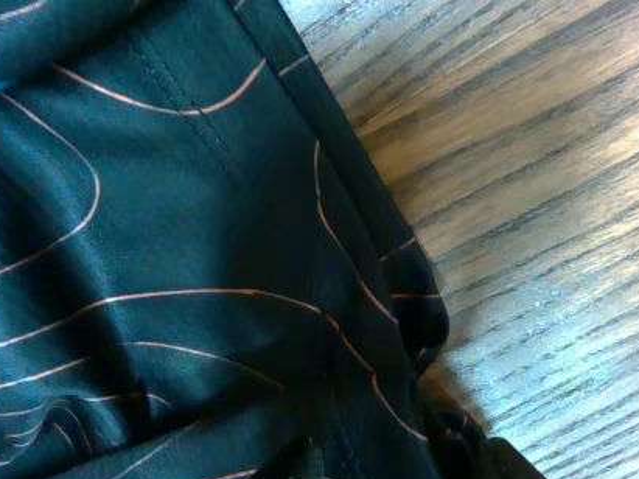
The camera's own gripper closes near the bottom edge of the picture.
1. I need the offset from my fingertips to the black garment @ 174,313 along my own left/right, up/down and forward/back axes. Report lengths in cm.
4.8 centimeters left, 1.9 centimeters up and 2.3 centimeters forward
